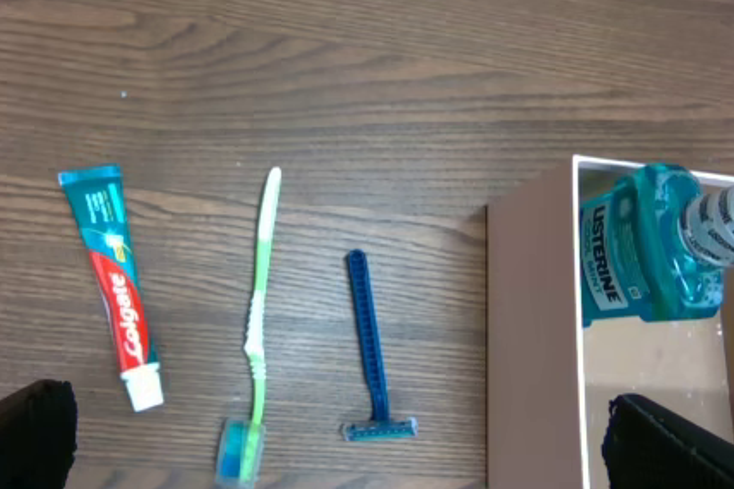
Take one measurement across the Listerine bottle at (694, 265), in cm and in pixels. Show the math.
Physical size ≈ 6.7 cm
Opposite edges: (689, 172), (698, 317)
Size in the image = √((698 - 689)² + (317 - 172)²) = 145 px
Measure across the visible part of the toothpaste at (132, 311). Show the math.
Physical size ≈ 14.3 cm
Opposite edges: (87, 168), (161, 401)
Size in the image = √((161 - 87)² + (401 - 168)²) = 244 px
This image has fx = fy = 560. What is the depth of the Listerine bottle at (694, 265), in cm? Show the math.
Distance from the camera = focal length · physical size / size in the image = 560 · 6.7 / 145 = 25.9 cm
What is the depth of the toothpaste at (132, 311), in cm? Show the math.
Distance from the camera = focal length · physical size / size in the image = 560 · 14.3 / 244 = 32.8 cm
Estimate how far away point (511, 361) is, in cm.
32.6
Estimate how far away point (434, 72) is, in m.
0.40
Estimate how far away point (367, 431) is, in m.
0.33
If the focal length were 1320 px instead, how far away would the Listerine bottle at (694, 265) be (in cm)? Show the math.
Distance from the camera = focal length · physical size / size in the image = 1320 · 6.7 / 145 = 61.0 cm
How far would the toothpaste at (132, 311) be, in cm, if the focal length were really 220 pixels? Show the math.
Distance from the camera = focal length · physical size / size in the image = 220 · 14.3 / 244 = 12.9 cm
